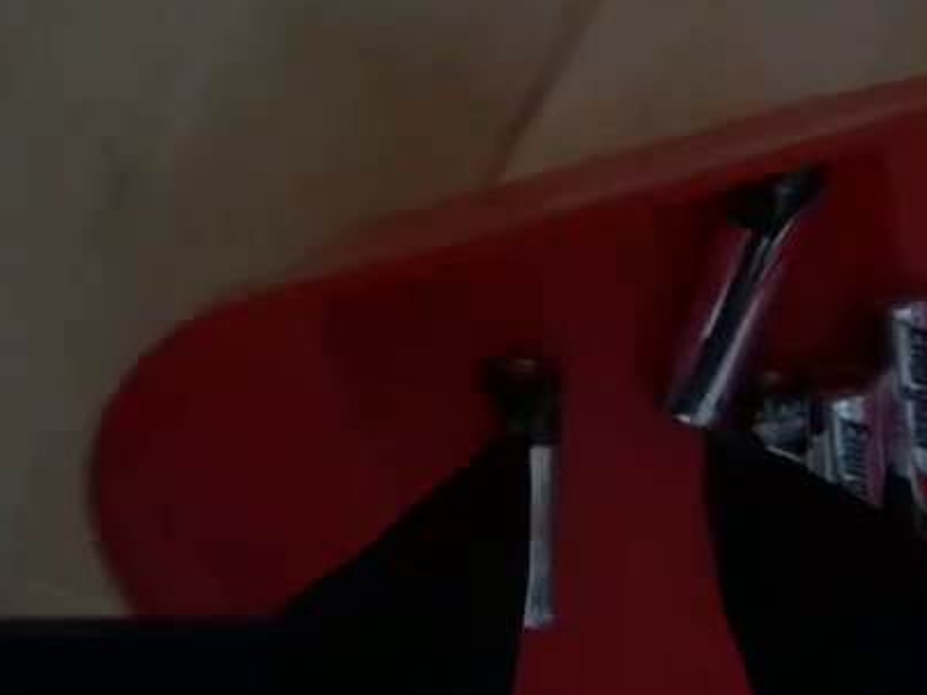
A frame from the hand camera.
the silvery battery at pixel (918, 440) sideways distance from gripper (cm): 5.4 right
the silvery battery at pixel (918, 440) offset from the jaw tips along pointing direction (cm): 1.8
